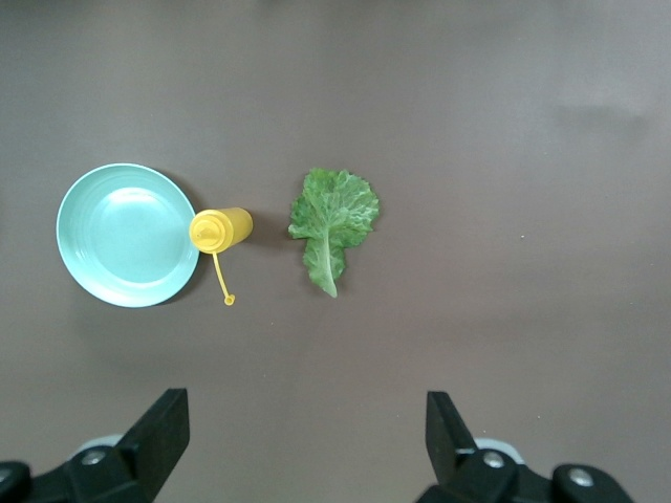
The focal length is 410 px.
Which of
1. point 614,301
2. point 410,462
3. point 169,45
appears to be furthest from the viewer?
point 410,462

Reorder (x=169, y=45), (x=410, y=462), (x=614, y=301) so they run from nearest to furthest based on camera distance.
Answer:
1. (x=169, y=45)
2. (x=614, y=301)
3. (x=410, y=462)

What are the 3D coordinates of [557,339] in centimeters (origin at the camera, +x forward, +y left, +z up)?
(59.8, -32.5, -12.7)

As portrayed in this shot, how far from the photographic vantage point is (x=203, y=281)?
588 millimetres

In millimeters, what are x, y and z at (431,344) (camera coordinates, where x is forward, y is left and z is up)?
(601, -138, -135)

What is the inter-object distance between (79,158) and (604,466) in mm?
911

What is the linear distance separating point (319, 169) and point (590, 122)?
0.377 meters

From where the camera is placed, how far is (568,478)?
0.313 feet

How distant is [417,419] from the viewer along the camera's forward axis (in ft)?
2.032

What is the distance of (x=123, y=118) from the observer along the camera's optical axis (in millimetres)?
553

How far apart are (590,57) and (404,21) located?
25.5 cm

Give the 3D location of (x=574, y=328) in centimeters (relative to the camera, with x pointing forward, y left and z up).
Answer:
(59.6, -34.9, -11.1)

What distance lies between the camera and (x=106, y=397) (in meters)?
0.617

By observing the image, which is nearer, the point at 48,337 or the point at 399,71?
the point at 399,71

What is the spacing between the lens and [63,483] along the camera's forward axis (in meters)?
0.097

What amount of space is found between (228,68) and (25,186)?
33.2 centimetres

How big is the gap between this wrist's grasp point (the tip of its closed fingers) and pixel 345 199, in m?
0.412

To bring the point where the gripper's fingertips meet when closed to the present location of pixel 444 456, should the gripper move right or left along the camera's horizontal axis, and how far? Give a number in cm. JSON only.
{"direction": "right", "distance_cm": 4.3}

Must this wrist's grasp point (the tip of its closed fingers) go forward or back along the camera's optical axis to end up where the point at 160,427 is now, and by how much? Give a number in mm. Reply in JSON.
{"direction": "back", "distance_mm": 37}

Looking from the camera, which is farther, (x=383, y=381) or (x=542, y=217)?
(x=383, y=381)

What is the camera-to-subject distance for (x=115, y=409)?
2.035ft

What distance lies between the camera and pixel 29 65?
543 mm

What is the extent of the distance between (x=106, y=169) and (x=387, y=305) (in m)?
0.430

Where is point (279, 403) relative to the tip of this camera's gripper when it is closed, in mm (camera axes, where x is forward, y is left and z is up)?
(453, 79, -170)

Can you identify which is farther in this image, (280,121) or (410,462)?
(410,462)

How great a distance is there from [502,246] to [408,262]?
0.447ft

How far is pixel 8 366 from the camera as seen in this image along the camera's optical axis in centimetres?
61.0
